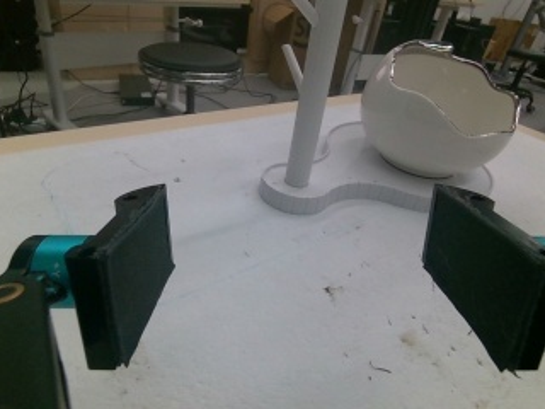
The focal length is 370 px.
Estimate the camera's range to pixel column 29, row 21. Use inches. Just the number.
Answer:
78.8
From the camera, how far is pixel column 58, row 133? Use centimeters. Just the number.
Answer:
34.7
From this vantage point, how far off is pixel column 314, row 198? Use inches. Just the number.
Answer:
11.5
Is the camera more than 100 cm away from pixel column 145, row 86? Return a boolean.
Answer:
true
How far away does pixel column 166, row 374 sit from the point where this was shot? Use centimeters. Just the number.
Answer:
17.0
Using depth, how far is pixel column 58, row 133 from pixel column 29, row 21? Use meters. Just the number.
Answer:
2.219
